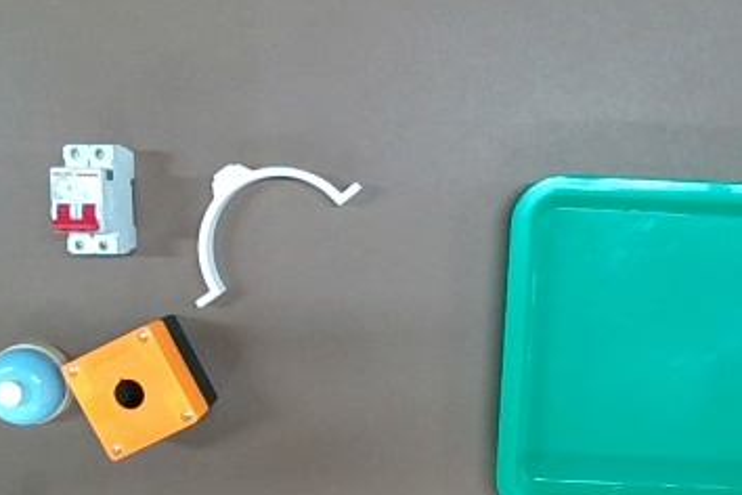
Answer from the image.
> How far should the jaws open to grab the white-grey block circuit breaker at pixel (95, 181)? Answer in cm. Just the number.
5.8
> For this image, determine the depth of the white clip. Answer in cm. Just the number.
59.7
